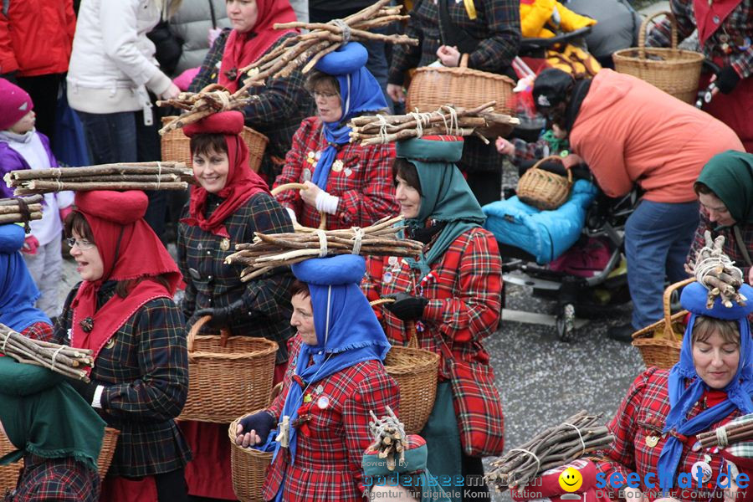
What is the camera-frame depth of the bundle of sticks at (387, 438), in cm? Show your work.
Edge pixels: (391, 408), (385, 465)
True size parallel to the image plane: about 18.5 cm
Apparent size = sqrt((391 - 385)^2 + (465 - 408)^2) = 57 px
Focal length: about 2280 px
Depth = focal length * true size / apparent size = 2280 * 18.5 / 57 = 740.0 cm
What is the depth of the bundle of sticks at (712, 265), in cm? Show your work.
Edge pixels: (707, 230), (744, 305)
True size parallel to the image plane: about 30.0 cm
Apparent size = sqrt((744 - 707)^2 + (305 - 230)^2) = 84 px
Depth = focal length * true size / apparent size = 2280 * 30.0 / 84 = 814.3 cm
